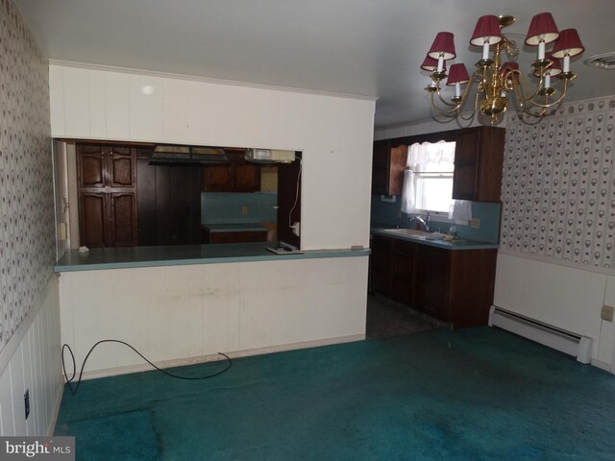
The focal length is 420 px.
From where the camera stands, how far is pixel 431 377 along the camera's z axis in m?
3.26

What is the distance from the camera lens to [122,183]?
5.31 m

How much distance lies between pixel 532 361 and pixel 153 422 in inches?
121

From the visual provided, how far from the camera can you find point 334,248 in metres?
3.86

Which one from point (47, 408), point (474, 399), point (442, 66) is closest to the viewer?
point (442, 66)

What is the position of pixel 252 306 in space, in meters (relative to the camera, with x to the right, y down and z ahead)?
(-0.47, 0.65, 3.58)

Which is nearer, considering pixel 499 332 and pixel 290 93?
pixel 290 93

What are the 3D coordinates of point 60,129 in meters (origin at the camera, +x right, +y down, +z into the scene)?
(-1.69, -0.69, 2.88)

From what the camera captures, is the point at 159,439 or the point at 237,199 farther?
the point at 237,199

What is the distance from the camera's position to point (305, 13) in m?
1.97

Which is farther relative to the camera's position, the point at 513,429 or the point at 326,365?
the point at 326,365

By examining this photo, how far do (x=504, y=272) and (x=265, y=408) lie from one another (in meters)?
3.00

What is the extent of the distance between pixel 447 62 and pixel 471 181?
2.07 meters

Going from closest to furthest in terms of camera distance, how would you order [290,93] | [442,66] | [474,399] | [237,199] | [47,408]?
1. [442,66]
2. [47,408]
3. [474,399]
4. [290,93]
5. [237,199]

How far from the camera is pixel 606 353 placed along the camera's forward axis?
11.5ft

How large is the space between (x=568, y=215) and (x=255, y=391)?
3160 mm

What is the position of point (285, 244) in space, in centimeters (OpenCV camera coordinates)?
(-20, 13, 392)

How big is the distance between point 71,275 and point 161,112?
135 centimetres

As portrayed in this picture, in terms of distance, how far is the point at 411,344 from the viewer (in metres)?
3.94

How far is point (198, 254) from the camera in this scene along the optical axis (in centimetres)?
345

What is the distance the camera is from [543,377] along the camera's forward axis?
3.32 metres

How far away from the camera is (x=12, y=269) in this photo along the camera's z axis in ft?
5.72

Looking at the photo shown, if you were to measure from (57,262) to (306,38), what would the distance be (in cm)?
229
